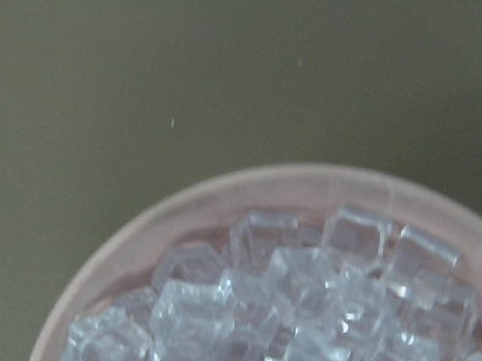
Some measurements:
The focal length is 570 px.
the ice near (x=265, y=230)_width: 3 centimetres
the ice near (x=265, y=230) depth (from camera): 23 centimetres
